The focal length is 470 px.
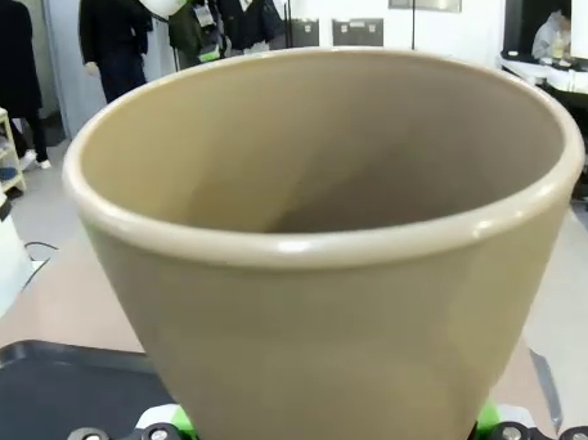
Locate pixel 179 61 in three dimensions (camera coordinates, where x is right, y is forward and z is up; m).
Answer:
(-1.013, 3.837, 1.388)

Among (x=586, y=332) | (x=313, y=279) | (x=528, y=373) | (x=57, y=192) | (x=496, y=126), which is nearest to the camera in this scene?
(x=313, y=279)

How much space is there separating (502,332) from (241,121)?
0.08 m

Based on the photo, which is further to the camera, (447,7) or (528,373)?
(447,7)

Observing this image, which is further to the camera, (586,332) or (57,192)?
(57,192)

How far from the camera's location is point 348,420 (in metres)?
0.06

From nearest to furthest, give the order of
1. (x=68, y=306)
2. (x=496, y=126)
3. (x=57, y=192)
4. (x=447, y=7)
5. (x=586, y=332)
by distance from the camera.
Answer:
(x=496, y=126), (x=68, y=306), (x=586, y=332), (x=57, y=192), (x=447, y=7)

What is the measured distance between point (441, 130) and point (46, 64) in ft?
17.45

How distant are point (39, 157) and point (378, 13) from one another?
3083 millimetres

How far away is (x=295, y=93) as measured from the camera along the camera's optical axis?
0.11 metres

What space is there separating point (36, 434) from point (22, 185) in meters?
3.37

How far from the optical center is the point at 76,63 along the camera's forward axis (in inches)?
149.59

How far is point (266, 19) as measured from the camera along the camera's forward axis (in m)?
3.44

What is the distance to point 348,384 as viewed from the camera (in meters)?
0.06

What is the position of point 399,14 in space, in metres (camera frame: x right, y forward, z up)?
(0.838, 3.484, 1.685)

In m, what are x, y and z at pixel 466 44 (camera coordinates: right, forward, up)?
(1.411, 3.501, 1.477)

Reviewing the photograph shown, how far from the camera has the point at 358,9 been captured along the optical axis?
3.52m

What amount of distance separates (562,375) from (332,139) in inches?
65.08

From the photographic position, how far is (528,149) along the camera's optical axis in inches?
3.06

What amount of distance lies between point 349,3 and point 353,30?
0.766ft

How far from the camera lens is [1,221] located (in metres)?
0.66

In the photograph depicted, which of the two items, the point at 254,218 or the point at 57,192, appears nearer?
the point at 254,218

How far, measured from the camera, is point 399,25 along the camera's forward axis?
3.52m
